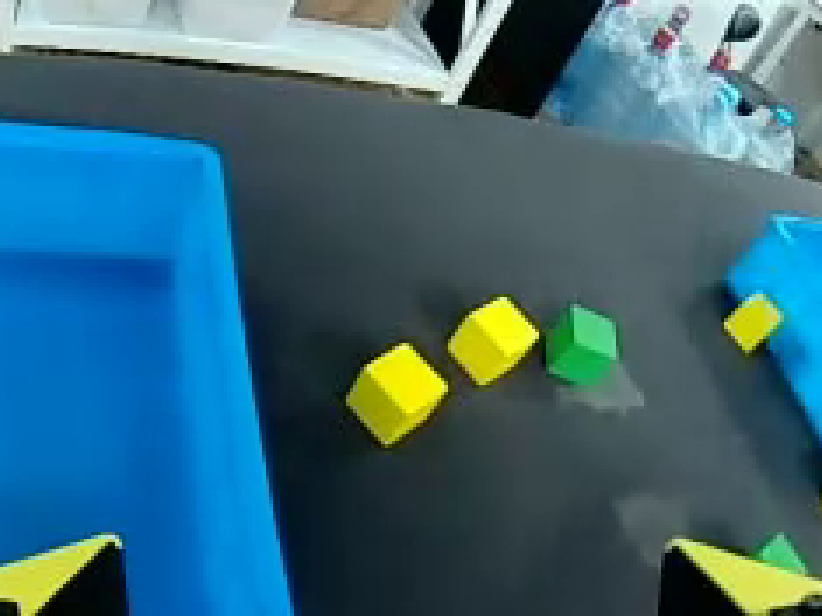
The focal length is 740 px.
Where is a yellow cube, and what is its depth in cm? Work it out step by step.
Pixel: (400, 390)
Endpoints: (364, 424), (426, 362)
Span in pixels = √((426 - 364)² + (424 - 362)²) = 88 px
Actual span ≈ 4.0 cm
Distance = focal length · actual span / span in pixels = 740 · 4.0 / 88 = 33.6 cm
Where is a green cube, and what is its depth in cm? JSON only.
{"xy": [578, 351], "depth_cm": 38.8}
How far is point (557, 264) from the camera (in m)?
0.49
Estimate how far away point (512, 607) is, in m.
0.30
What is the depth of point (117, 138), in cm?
30.1
